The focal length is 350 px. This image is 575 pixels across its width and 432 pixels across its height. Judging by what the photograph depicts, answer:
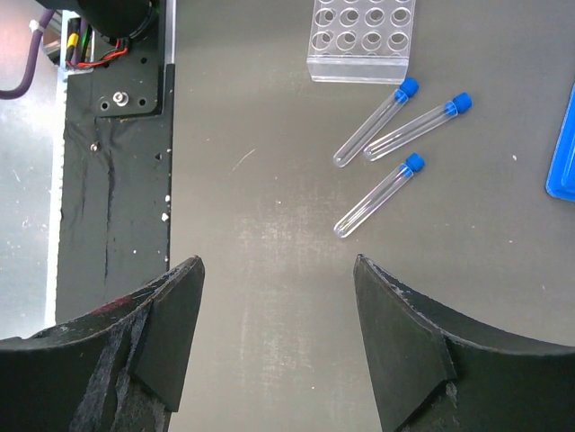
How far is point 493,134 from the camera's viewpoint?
0.268 meters

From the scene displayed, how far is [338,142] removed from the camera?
11.51 inches

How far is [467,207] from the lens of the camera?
269mm

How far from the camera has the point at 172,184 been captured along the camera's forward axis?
32.2 cm

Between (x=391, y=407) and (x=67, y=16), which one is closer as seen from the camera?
(x=391, y=407)

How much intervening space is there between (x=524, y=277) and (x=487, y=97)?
0.139 meters

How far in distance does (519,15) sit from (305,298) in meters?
0.277

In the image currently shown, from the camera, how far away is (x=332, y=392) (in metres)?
0.281

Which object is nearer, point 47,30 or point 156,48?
point 156,48

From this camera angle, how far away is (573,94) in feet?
0.832

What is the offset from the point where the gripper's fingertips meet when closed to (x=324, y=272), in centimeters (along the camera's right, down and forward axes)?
(3.4, 2.3, 13.9)

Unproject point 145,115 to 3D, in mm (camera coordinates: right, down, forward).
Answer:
(-132, -97, 328)

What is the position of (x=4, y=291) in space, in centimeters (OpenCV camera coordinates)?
(-28.0, 7.1, 34.5)

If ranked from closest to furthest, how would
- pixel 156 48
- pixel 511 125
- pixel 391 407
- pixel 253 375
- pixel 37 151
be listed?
pixel 391 407 < pixel 511 125 < pixel 253 375 < pixel 156 48 < pixel 37 151

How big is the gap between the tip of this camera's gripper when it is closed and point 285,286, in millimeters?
150

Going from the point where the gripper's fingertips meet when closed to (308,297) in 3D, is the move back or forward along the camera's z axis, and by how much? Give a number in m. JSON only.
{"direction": "forward", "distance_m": 0.141}

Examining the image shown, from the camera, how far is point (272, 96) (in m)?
0.307

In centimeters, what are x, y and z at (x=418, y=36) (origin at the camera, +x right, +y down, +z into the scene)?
(10.7, -14.8, 28.4)

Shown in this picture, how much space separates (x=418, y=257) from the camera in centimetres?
27.4

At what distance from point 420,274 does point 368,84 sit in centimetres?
16.0

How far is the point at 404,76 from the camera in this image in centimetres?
27.2

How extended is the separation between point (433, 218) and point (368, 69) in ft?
0.417

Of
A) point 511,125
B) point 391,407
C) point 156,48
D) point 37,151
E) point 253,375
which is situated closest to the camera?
point 391,407

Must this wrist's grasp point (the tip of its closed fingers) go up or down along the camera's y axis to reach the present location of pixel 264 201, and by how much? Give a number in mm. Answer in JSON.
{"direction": "up", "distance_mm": 35}

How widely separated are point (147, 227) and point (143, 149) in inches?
2.86

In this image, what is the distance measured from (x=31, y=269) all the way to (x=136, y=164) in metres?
0.149

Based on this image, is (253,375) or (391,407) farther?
(253,375)
